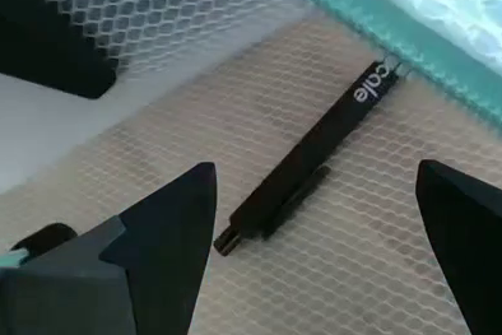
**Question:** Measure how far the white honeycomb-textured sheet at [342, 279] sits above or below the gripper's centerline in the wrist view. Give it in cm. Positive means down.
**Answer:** 3

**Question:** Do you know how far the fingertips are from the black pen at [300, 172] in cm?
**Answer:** 3

